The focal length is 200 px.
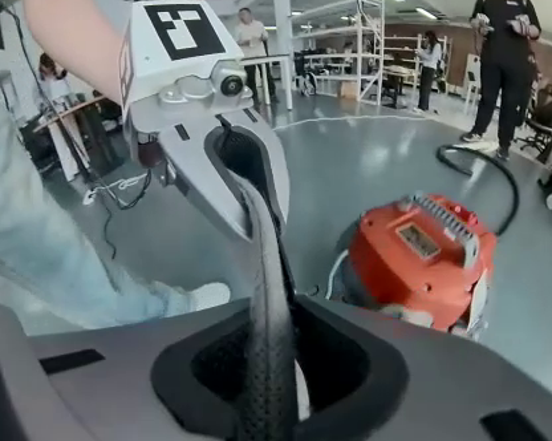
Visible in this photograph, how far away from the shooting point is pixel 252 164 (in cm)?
16.9

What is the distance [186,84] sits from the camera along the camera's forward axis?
0.381ft

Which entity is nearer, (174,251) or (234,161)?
(234,161)

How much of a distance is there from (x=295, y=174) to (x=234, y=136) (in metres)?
1.16

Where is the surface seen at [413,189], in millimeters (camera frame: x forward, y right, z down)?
(1028, 818, -169)

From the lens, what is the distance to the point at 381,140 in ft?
5.10

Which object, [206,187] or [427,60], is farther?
[427,60]

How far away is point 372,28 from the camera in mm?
2041

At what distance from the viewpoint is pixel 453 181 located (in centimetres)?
102.2

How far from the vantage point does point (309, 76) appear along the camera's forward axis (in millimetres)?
3134

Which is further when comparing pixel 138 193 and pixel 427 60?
pixel 427 60

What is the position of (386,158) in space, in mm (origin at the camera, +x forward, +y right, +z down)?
(1309, 825, -445)

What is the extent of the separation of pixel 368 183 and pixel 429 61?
3.94 metres

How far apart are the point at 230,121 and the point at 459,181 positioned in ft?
5.05

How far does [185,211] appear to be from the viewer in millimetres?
1102

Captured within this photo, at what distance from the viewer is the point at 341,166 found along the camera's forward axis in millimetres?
1290

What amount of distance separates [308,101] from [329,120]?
1132mm
